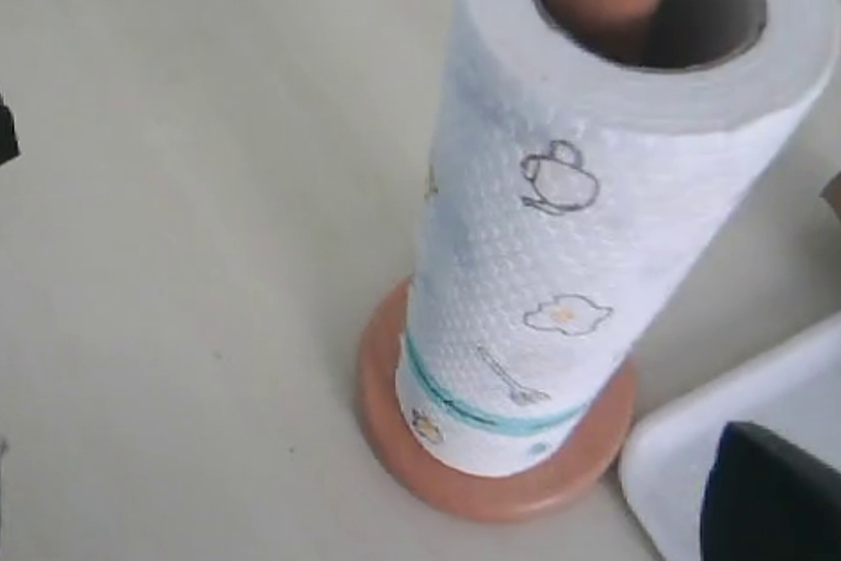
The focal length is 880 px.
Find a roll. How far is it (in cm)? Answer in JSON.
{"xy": [587, 175], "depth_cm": 18.0}
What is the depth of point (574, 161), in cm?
17.8
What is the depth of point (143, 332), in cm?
44.0
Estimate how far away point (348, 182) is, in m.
0.48
